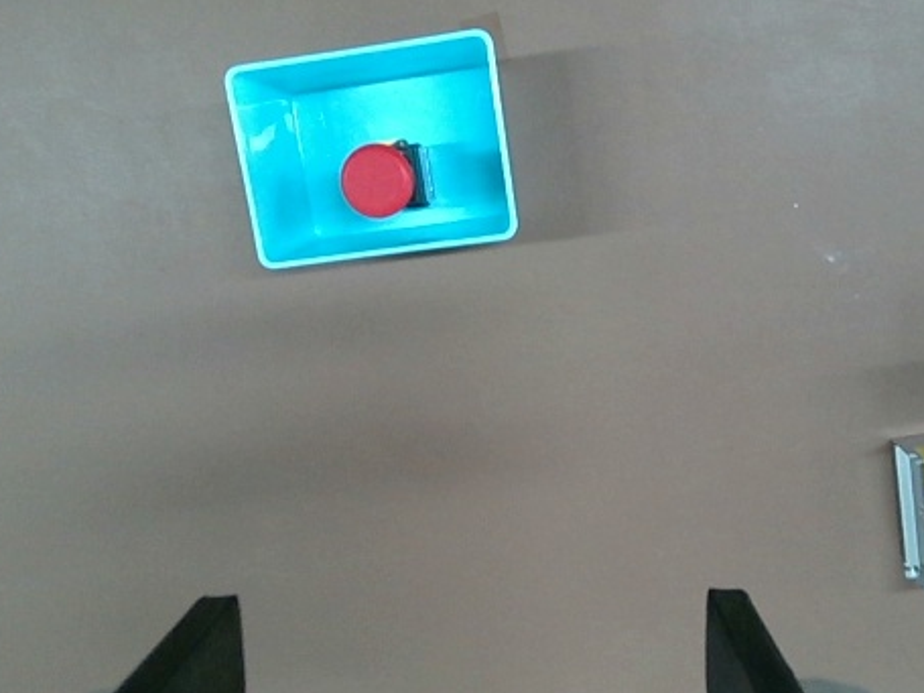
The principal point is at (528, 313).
Estimate the position of the button with respect to the gripper's fingertips: three numbers x, y, z in mm, camera axes x right, y down, z forward.
=> (-70, -132, 255)
